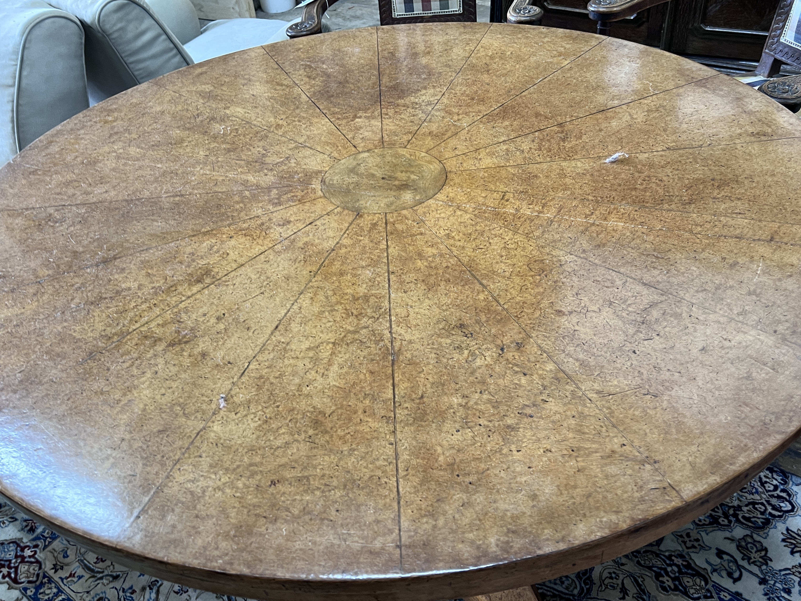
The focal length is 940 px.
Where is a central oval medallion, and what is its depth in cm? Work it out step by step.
Location: (384, 180)
Edges: (321, 187), (446, 172)
Size in the image = sqrt((446 - 321)^2 + (187 - 172)^2) = 126 px
Physical size ≈ 20.0 cm
Depth = focal length * physical size / size in the image = 940 * 20.0 / 126 = 149.2 cm
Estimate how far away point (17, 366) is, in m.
1.22
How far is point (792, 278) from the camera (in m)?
1.23
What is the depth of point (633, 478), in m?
1.05
